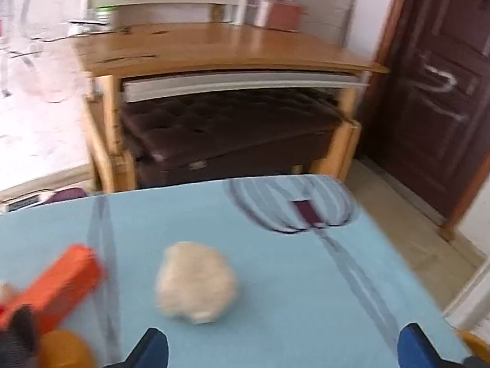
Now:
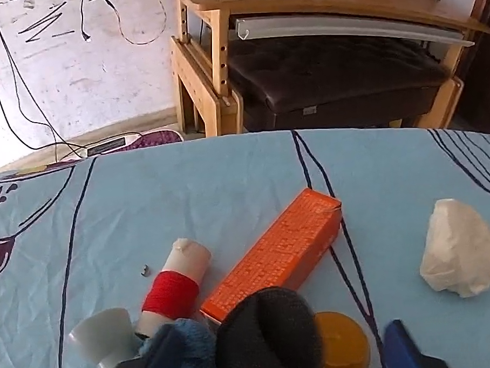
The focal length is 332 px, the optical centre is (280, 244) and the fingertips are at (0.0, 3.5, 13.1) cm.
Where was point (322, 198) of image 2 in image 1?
[82, 250]
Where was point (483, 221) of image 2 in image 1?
[214, 258]
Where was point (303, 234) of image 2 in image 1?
[62, 276]
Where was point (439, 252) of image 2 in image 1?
[162, 286]
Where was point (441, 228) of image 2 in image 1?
[167, 266]
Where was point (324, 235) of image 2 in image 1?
[82, 277]
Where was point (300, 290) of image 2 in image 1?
[65, 316]
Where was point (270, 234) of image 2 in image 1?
[44, 276]
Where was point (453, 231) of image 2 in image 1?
[176, 268]
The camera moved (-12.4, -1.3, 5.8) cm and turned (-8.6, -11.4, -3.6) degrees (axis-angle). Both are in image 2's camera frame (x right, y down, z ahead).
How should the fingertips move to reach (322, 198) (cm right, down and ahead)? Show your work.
In image 1: (82, 250)
Lens distortion: too large to triangulate
Depth ≈ 18.2 cm
Right of the camera = (x - centre x) × depth / focal length = (322 - 280) × 18.2 / 332 = 2.3 cm
Down from the camera = (y - centre y) × depth / focal length = (198 - 244) × 18.2 / 332 = -2.5 cm
From the fingertips = (right, down, depth) - fingertips = (2.3, -2.5, 18.2) - (0.0, 3.5, 13.1) = (2.3, -6.0, 5.1) cm
Would the fingertips close on that exact spot? no
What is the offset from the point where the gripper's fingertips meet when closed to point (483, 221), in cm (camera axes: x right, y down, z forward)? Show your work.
In image 1: (214, 258)
Lens distortion: too large to triangulate
Depth ≈ 17.4 cm
Right of the camera ≈ 12.3 cm
Down from the camera ≈ -1.4 cm
From the fingertips = (right, down, depth) - fingertips = (12.3, -1.4, 17.4) - (0.0, 3.5, 13.1) = (12.3, -4.9, 4.3) cm
Would the fingertips close on that exact spot? no
